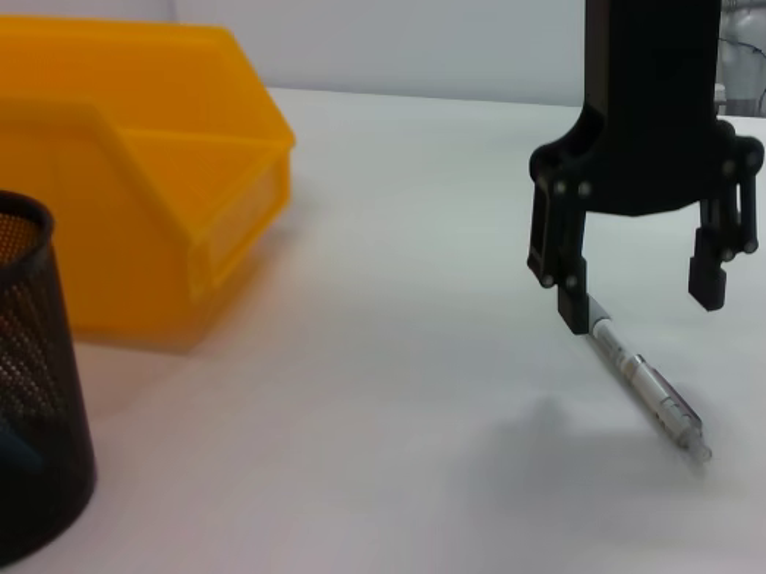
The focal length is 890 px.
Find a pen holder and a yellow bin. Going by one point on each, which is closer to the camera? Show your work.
Pen holder: at (37, 384), depth ≈ 29.0 cm
Yellow bin: at (132, 164), depth ≈ 37.4 cm
Compare the depths: 29.0 < 37.4
Answer: pen holder
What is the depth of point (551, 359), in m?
0.409
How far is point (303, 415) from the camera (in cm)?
36.9
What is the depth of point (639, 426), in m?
0.366
